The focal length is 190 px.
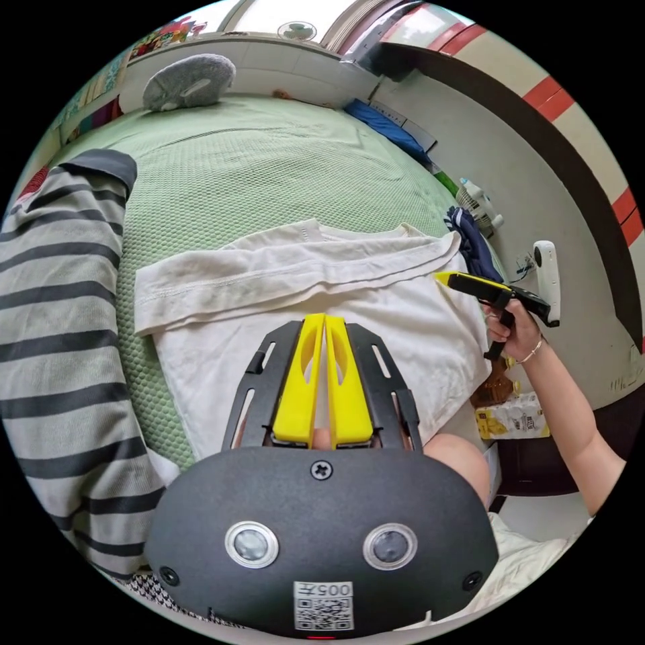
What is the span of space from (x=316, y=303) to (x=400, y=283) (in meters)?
0.149

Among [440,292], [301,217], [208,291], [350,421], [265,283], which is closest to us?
[350,421]

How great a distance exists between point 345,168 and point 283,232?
0.316 m

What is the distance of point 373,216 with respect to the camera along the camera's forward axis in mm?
329

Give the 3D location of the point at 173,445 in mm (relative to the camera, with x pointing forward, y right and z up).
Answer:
(128, -152, -118)

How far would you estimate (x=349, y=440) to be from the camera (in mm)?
62

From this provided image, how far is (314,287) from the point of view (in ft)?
0.741

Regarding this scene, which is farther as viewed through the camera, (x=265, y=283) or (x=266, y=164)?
(x=266, y=164)

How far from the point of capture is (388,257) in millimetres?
292

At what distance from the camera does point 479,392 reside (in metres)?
1.049

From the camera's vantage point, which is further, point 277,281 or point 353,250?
point 353,250

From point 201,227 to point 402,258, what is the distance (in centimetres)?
32.0

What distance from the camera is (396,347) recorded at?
24.6 cm

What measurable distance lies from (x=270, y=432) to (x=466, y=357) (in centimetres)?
37.3

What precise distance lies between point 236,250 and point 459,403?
444mm

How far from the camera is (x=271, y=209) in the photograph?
252 mm

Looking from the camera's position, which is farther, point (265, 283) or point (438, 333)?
point (438, 333)

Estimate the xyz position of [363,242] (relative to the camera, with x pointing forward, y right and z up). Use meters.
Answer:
(0.286, 0.064, 0.139)

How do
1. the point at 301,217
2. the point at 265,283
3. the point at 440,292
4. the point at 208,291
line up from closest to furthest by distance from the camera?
the point at 208,291 < the point at 265,283 < the point at 301,217 < the point at 440,292

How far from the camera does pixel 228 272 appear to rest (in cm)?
18.7

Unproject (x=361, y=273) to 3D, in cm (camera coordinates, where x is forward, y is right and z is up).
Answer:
(26.1, 5.2, 7.8)

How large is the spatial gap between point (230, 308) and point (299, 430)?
0.535 ft

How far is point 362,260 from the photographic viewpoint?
27.2 cm
